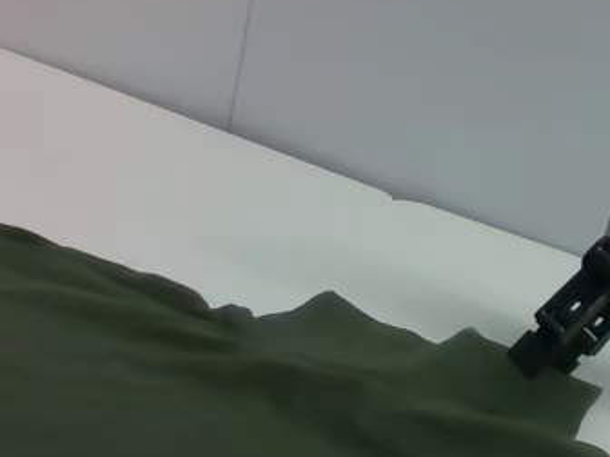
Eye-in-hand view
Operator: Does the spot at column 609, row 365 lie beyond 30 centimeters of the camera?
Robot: Yes
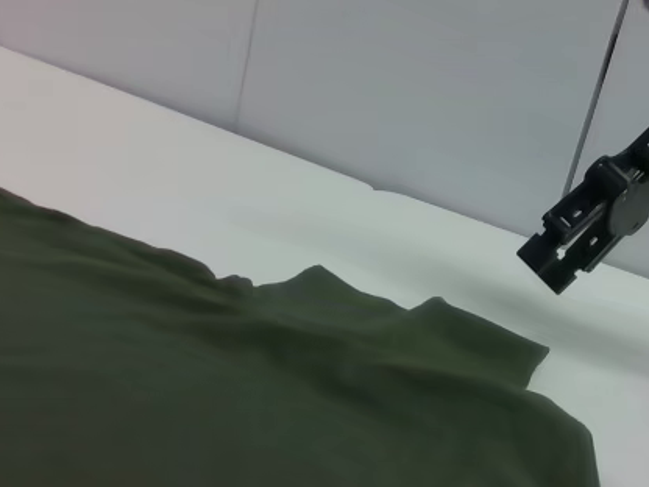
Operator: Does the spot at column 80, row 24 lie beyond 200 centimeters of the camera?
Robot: No
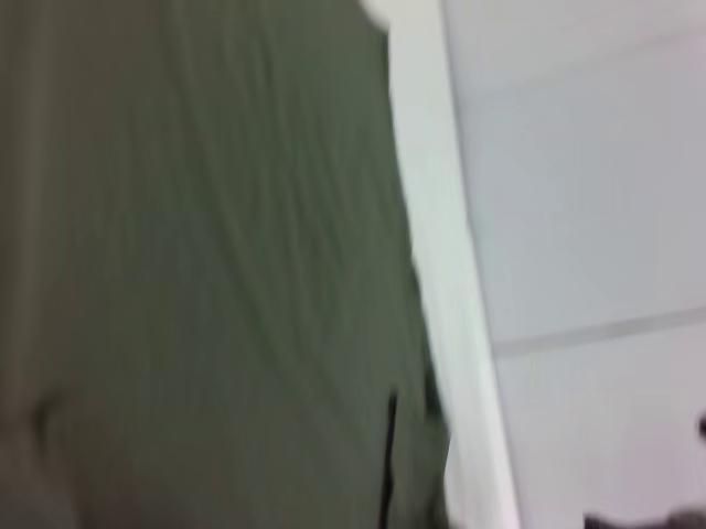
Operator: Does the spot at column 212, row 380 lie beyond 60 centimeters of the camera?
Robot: No
